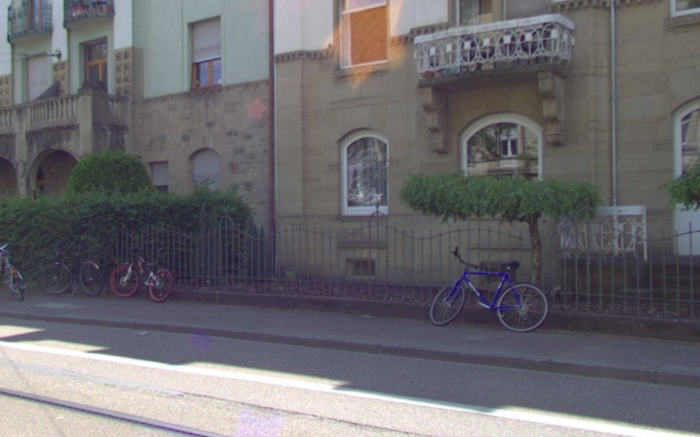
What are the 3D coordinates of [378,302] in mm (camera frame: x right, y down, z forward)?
(398, 1255, 12153)

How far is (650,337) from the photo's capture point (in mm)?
10221

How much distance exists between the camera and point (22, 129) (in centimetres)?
2286

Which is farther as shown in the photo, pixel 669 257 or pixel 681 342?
pixel 669 257

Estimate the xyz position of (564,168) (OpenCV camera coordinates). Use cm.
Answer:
(425, -98, 1656)

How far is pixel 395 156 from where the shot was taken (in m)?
18.9

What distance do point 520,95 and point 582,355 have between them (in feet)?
29.2

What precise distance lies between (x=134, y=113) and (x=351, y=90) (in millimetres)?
7253

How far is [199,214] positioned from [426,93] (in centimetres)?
566

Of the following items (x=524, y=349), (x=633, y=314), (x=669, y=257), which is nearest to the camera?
(x=524, y=349)

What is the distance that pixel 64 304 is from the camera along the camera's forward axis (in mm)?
14172

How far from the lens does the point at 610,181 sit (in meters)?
16.5

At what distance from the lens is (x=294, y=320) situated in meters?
11.8

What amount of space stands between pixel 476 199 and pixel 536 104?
15.6ft

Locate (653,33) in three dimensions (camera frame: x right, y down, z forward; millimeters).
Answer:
(5768, -3497, 16157)

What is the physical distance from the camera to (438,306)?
11.6 m

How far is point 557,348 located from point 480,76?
8108 millimetres

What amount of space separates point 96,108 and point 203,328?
12750mm

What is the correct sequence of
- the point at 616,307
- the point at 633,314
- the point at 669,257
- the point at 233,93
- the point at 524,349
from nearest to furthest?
the point at 524,349 < the point at 633,314 < the point at 616,307 < the point at 669,257 < the point at 233,93

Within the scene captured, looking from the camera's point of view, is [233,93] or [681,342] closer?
[681,342]

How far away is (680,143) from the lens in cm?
1616

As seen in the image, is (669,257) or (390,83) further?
(390,83)

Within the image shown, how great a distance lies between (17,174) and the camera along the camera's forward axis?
22.9m
